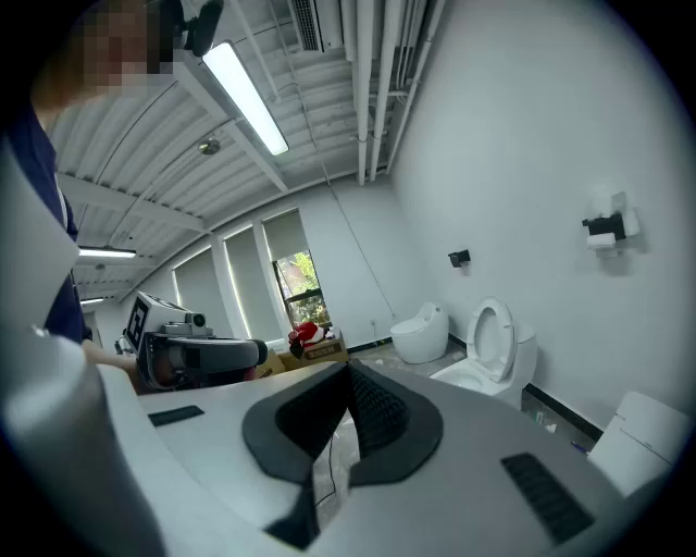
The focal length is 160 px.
[request] Which is closest to the camera between the raised seat at pixel (495, 335) and pixel (258, 325)?
[reply] the raised seat at pixel (495, 335)
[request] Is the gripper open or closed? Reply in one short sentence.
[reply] The gripper is partly open, with its tips close together.
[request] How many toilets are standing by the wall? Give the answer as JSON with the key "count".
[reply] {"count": 2}
[request] how far away is pixel (427, 363) from the raised seat at pixel (495, 335)
[reply] 3.5 feet
[request] Pixel (237, 252) is how far from the camera?
[reply] 8.7 feet
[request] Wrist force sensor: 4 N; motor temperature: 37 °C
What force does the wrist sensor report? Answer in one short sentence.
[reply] The wrist force sensor reports 4 N.
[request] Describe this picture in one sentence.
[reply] A fisheye view over a grey gripper with black jaws shows a white-walled room with toilets along the wall, a cardboard box with something red and white on it, tall windows, and a person at the left holding a device.
[request] How far from the camera would you say pixel (269, 220) is?
[reply] 8.6 feet
